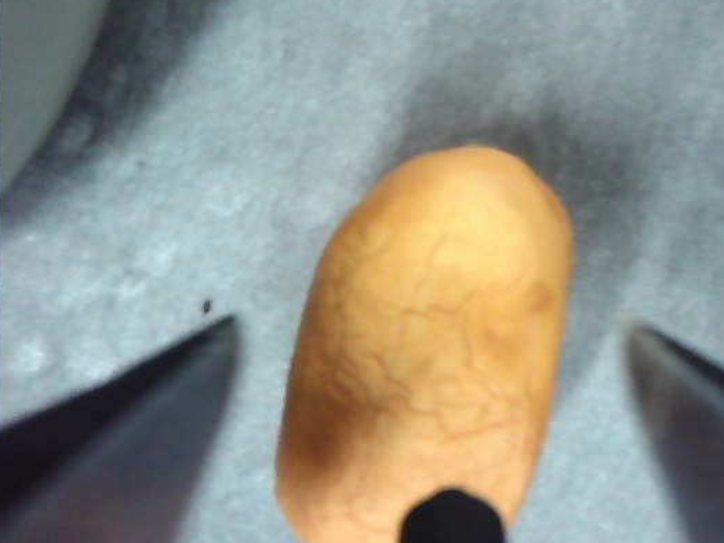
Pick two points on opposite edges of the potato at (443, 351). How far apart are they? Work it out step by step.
Physical size ~ 5.0 cm
Opposite edges: (300, 329), (554, 369)
Size in the image = sqrt((554 - 300)**2 + (369 - 329)**2) = 257 px
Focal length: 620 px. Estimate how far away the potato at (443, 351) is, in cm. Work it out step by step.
Distance = focal length * physical size / size in the image = 620 * 5.0 / 257 = 12.1 cm
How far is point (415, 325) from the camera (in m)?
0.111
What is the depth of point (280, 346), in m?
0.172
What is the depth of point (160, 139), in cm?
17.2
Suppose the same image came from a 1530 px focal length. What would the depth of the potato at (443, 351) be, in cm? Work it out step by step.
Distance = focal length * physical size / size in the image = 1530 * 5.0 / 257 = 29.8 cm
